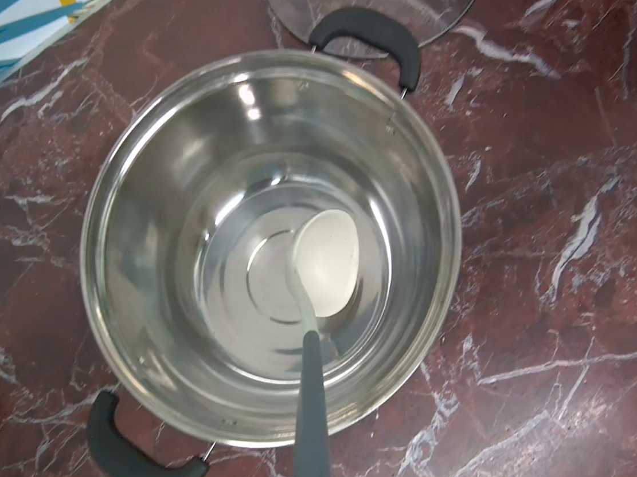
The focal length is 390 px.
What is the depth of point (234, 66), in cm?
28.7
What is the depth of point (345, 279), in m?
0.309
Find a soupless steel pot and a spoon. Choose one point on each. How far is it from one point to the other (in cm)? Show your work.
Soupless steel pot: at (177, 131), depth ≈ 30.2 cm
Spoon: at (312, 368), depth ≈ 14.6 cm
Difference in the image plane ≈ 18.0 cm
Depth difference = 30.2 − 14.6 = 15.6 cm
Total distance = √(difference in the image plane² + depth difference²) = √(18.0² + 15.6²) = 23.8 cm
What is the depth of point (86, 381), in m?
0.379
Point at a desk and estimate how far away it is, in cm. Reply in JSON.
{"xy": [595, 323], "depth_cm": 34.0}
